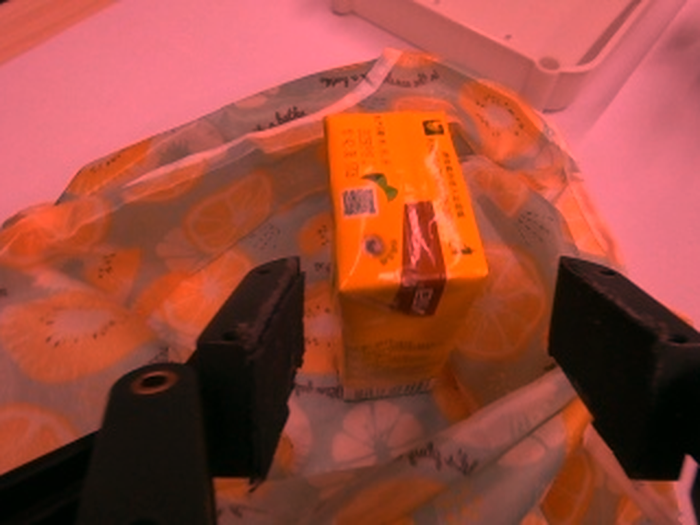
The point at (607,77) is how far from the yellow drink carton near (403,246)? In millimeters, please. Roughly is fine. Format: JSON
{"answer_mm": 288}

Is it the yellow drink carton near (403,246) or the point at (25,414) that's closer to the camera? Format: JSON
{"answer": "yellow drink carton near (403,246)"}

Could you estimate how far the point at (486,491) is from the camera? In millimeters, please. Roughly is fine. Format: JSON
{"answer_mm": 128}

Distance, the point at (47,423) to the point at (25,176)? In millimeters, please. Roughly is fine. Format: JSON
{"answer_mm": 181}

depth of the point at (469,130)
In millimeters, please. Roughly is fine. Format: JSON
{"answer_mm": 221}

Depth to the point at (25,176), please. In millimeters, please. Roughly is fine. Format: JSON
{"answer_mm": 277}

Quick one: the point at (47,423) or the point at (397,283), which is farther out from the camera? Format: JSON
{"answer": "point at (47,423)"}

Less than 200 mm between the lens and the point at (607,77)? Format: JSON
{"answer": false}

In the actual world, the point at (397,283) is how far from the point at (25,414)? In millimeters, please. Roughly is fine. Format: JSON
{"answer_mm": 123}

